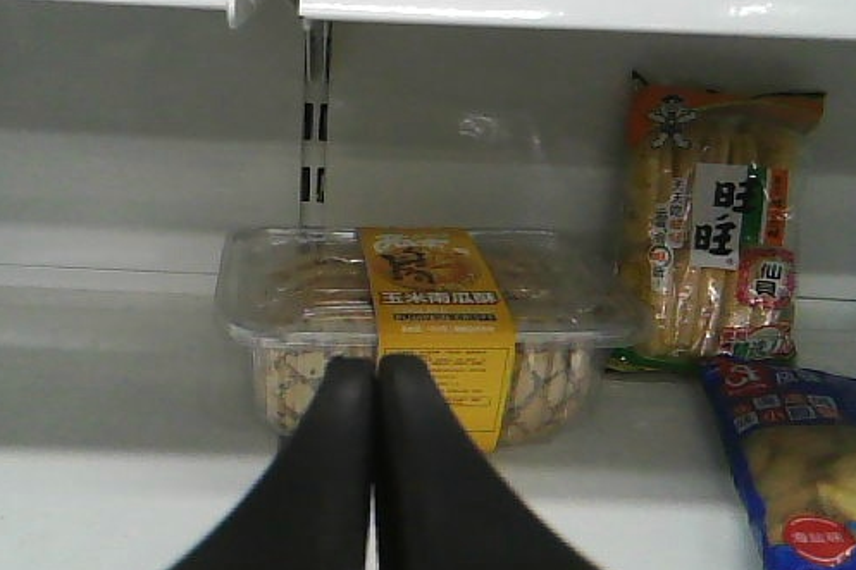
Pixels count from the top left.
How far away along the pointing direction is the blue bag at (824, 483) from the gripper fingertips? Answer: ~248 millimetres
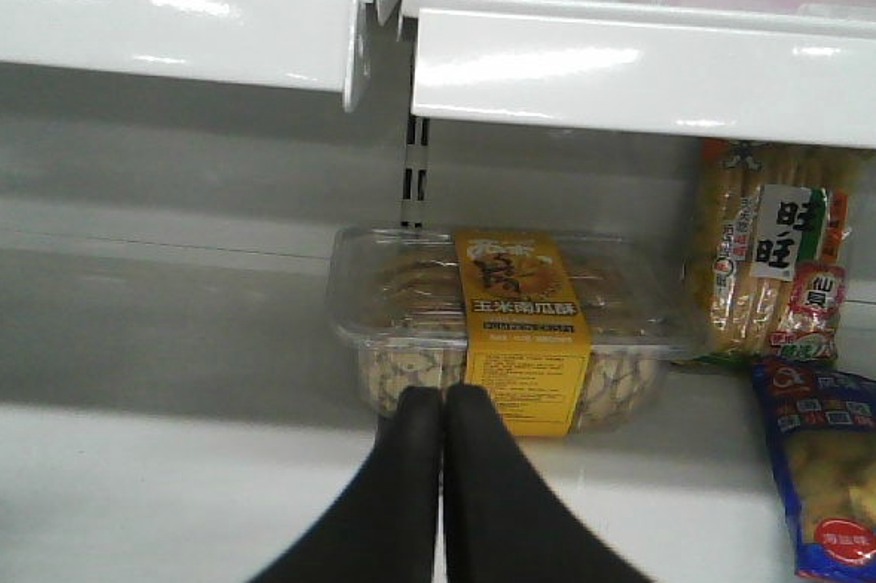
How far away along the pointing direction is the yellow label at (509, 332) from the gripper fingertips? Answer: ~289 millimetres
